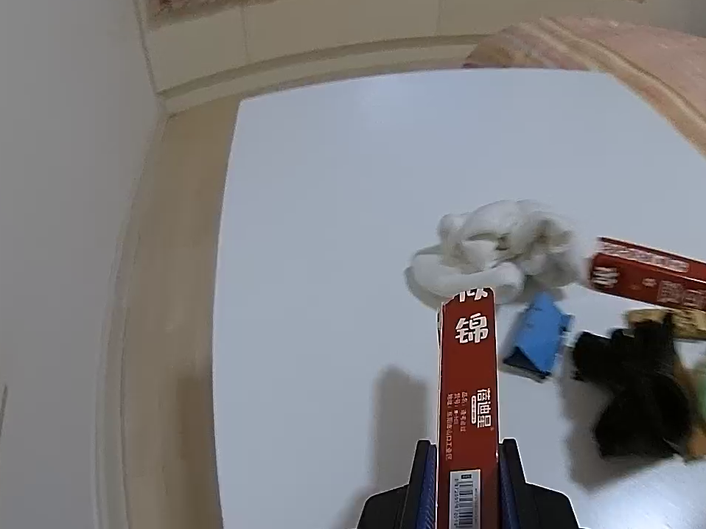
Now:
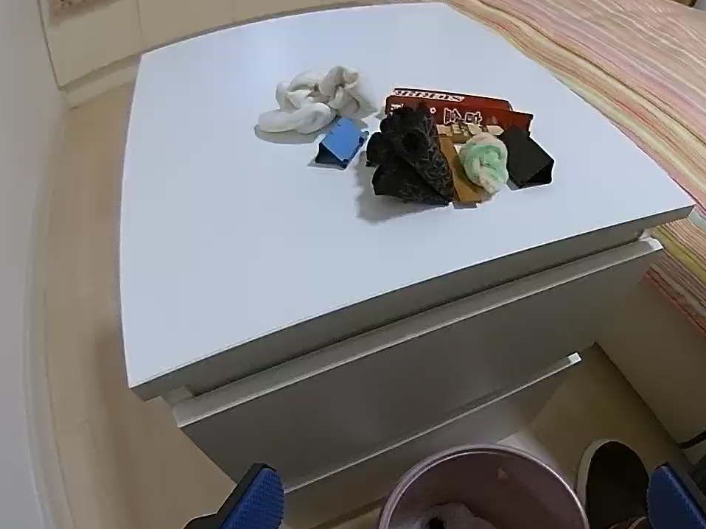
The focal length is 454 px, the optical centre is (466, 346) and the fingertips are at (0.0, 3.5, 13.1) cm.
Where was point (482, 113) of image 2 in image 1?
out of view
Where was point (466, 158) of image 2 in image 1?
[701, 388]
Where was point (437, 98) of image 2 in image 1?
[656, 263]
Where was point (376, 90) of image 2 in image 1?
[579, 246]
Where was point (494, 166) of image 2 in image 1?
out of view
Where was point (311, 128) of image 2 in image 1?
[494, 300]
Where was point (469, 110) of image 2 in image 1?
[693, 288]
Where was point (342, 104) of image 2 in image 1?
[540, 271]
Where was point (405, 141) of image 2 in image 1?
[653, 385]
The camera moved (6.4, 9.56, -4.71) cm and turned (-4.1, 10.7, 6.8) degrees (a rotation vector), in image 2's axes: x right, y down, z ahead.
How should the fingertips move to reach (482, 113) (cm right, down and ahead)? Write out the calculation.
In image 1: out of view, so can't triangulate
Depth ~ 26.1 cm
Right of the camera ~ 1.0 cm
Down from the camera ~ -14.8 cm
Offset = (right, down, depth) - fingertips = (1.0, -14.8, 26.1) - (0.0, 3.5, 13.1) = (1.0, -18.3, 13.0) cm
Between the fingers? no
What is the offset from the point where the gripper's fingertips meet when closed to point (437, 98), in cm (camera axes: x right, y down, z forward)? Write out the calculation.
In image 1: (656, 263)
Lens distortion: too large to triangulate
Depth ~ 25.7 cm
Right of the camera ~ -1.8 cm
Down from the camera ~ -15.8 cm
Offset = (right, down, depth) - fingertips = (-1.8, -15.8, 25.7) - (0.0, 3.5, 13.1) = (-1.8, -19.3, 12.6) cm
Between the fingers? no
